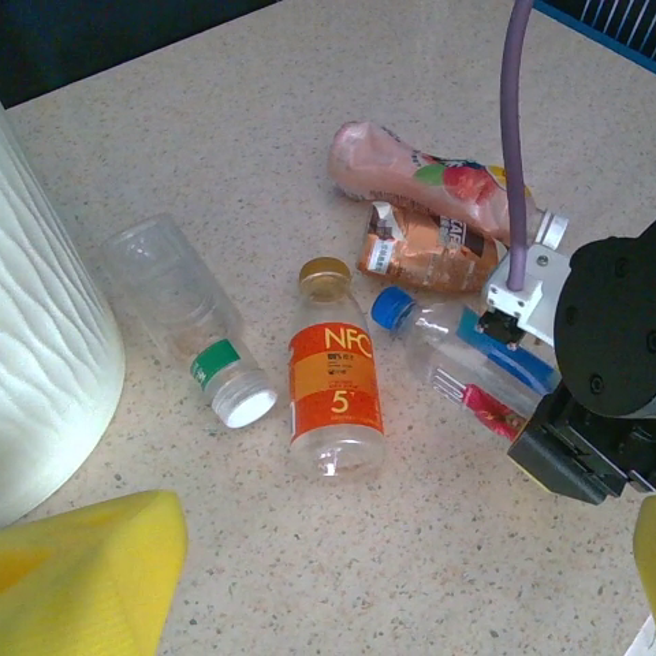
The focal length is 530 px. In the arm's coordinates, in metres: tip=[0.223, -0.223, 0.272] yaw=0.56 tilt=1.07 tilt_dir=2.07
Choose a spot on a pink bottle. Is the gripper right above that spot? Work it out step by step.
Pink bottle: pixel (409, 167)
Going straight down, the gripper lands at: (364, 633)
Offset right in the image ≈ 0.018 m
Offset up in the image ≈ 0.326 m
Image right, in the arm's axes = (cos(yaw), sin(yaw)) = (cos(0.56), sin(0.56)) = (0.847, 0.531)
Image up, in the arm's axes = (-sin(yaw), cos(yaw)) = (-0.531, 0.847)
Move = offset right × image right + offset up × image up = 0.018 × (0.847, 0.531) + 0.326 × (-0.531, 0.847) = (-0.158, 0.286) m
New position = tip + move = (0.223, -0.223) + (-0.158, 0.286) = (0.065, 0.063) m
Length of the move = √((-0.158)² + 0.286²) = 0.327 m
Lined up (within 0.02 m)? 0.327 ≥ 0.02, so no
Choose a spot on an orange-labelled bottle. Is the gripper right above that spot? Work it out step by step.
Orange-labelled bottle: pixel (335, 388)
Going straight down, the gripper lands at: (364, 633)
Offset right in the image ≈ -0.025 m
Offset up in the image ≈ 0.123 m
Image right, in the arm's axes = (cos(yaw), sin(yaw)) = (cos(0.56), sin(0.56)) = (0.847, 0.531)
Image up, in the arm's axes = (-sin(yaw), cos(yaw)) = (-0.531, 0.847)
Move = offset right × image right + offset up × image up = -0.025 × (0.847, 0.531) + 0.123 × (-0.531, 0.847) = (-0.086, 0.091) m
New position = tip + move = (0.223, -0.223) + (-0.086, 0.091) = (0.137, -0.132) m
Length of the move = √((-0.086)² + 0.091²) = 0.125 m
Lined up (within 0.02 m)? 0.125 ≥ 0.02, so no
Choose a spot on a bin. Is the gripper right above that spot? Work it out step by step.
Bin: pixel (18, 342)
Going straight down, the gripper lands at: (364, 633)
Offset right in the image ≈ -0.176 m
Offset up in the image ≈ 0.109 m
Image right, in the arm's axes = (cos(yaw), sin(yaw)) = (cos(0.56), sin(0.56)) = (0.847, 0.531)
Image up, in the arm's axes = (-sin(yaw), cos(yaw)) = (-0.531, 0.847)
Move = offset right × image right + offset up × image up = -0.176 × (0.847, 0.531) + 0.109 × (-0.531, 0.847) = (-0.207, -0.001) m
New position = tip + move = (0.223, -0.223) + (-0.207, -0.001) = (0.016, -0.224) m
Length of the move = √((-0.207)² + (-0.001)²) = 0.207 m
Lined up (within 0.02 m)? 0.207 ≥ 0.02, so no
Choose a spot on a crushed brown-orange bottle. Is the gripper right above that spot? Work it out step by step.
Crushed brown-orange bottle: pixel (421, 249)
Going straight down, the gripper lands at: (364, 633)
Offset right in the image ≈ 0.029 m
Offset up in the image ≈ 0.245 m
Image right, in the arm's axes = (cos(yaw), sin(yaw)) = (cos(0.56), sin(0.56)) = (0.847, 0.531)
Image up, in the arm's axes = (-sin(yaw), cos(yaw)) = (-0.531, 0.847)
Move = offset right × image right + offset up × image up = 0.029 × (0.847, 0.531) + 0.245 × (-0.531, 0.847) = (-0.106, 0.223) m
New position = tip + move = (0.223, -0.223) + (-0.106, 0.223) = (0.117, 0.000) m
Length of the move = √((-0.106)² + 0.223²) = 0.247 m
Lined up (within 0.02 m)? 0.247 ≥ 0.02, so no
